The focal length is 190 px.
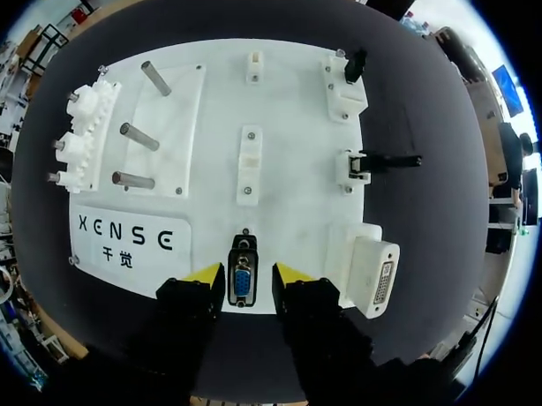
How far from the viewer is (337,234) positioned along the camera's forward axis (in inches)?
4.89

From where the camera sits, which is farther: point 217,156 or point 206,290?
point 217,156

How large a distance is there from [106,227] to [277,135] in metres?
0.170

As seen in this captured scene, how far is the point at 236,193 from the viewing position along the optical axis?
132 millimetres

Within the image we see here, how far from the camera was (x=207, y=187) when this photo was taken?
0.426 ft

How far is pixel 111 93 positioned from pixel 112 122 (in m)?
0.035

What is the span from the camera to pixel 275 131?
0.442ft

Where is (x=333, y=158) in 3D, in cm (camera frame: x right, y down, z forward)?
(5.0, -3.5, 13.9)

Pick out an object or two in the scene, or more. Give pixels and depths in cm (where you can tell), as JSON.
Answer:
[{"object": "small black connector", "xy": [355, 68], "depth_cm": 10.2}, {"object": "black cable plug", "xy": [387, 161]}, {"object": "black-framed blue multi-pin plug", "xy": [242, 283], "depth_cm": 9.0}, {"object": "white multi-pin socket block", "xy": [374, 274], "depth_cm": 8.5}]

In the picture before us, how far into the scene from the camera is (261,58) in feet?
0.398

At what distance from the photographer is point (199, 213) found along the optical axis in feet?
0.425

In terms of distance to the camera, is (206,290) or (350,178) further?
(350,178)

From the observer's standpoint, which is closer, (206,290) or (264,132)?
(206,290)

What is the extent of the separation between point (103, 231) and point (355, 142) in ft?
0.778

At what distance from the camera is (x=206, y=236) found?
0.427 ft

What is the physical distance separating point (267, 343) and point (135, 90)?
0.281 metres

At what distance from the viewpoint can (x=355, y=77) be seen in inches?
4.33

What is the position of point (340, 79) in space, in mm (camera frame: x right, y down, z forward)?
(58, -98, 119)
